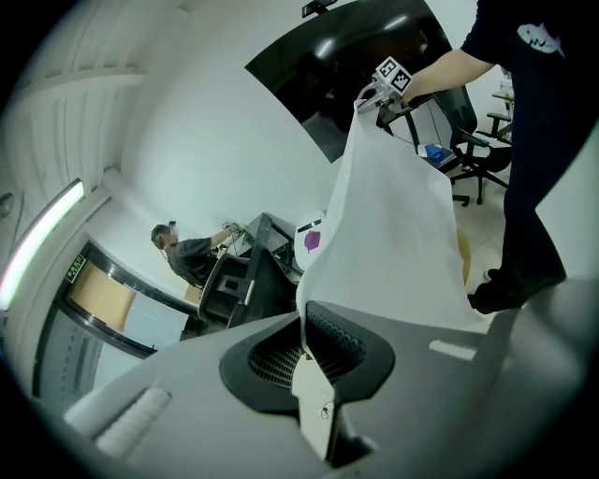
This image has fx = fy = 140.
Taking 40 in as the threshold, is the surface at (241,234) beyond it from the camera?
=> yes
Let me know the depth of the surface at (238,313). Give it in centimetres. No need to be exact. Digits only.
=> 43
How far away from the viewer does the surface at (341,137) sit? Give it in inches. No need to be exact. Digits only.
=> 27
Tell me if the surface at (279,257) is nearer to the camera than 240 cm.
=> yes
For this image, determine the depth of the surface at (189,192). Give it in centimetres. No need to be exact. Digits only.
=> 131
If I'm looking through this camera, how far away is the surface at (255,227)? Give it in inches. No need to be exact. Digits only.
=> 56
